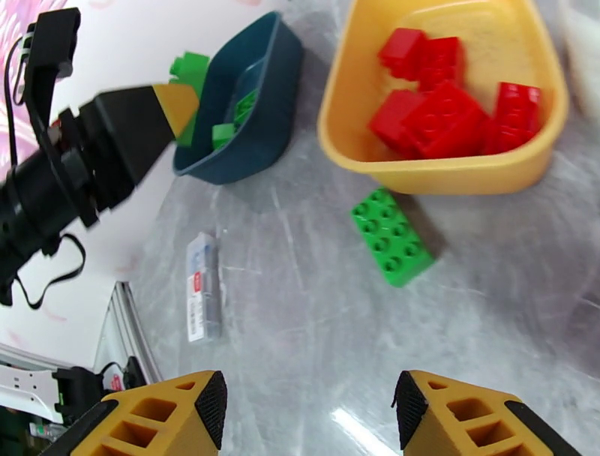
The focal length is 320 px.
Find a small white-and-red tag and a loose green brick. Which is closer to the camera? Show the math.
Small white-and-red tag: pixel (198, 284), depth ≈ 32.8 cm
Loose green brick: pixel (392, 236), depth ≈ 19.8 cm
Comparison: 19.8 < 32.8
Closer to the camera: loose green brick
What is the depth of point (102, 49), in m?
0.391
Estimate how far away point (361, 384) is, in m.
0.199
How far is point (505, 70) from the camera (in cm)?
18.7
